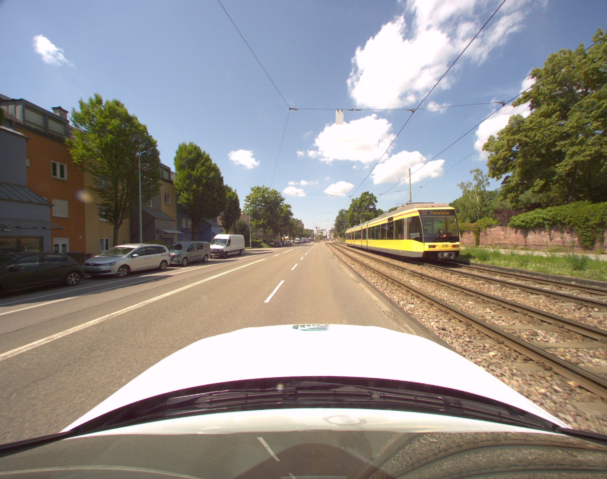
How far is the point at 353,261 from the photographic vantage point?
51.8ft

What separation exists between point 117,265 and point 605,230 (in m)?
26.1

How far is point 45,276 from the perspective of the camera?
8.63 metres

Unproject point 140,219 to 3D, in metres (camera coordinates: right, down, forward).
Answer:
(-16.32, -1.79, 22.12)

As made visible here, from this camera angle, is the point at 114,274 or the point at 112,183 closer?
the point at 114,274

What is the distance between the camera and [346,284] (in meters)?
7.61

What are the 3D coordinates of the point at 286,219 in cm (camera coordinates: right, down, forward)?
(-625, -533, 6752)

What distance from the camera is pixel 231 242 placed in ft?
85.4

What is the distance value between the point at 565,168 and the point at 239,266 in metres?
21.7

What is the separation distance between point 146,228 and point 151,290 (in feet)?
59.8

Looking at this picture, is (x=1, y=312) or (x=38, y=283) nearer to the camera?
(x=1, y=312)

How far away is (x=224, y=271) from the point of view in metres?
11.4

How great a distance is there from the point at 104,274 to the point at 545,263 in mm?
19678

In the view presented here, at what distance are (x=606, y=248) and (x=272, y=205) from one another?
50.1 meters

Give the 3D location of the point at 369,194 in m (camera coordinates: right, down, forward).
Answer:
(20.85, -14.65, 76.26)

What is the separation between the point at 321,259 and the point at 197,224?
1837 centimetres

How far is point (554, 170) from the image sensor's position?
52.0 ft

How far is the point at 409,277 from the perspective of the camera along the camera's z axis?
9193 mm

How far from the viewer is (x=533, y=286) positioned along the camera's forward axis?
5988 millimetres

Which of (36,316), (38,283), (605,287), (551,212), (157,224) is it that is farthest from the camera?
(157,224)

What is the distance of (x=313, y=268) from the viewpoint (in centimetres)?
1247

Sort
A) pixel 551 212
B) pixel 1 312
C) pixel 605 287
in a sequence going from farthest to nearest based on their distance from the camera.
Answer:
1. pixel 551 212
2. pixel 605 287
3. pixel 1 312

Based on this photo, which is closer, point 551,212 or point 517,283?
point 517,283
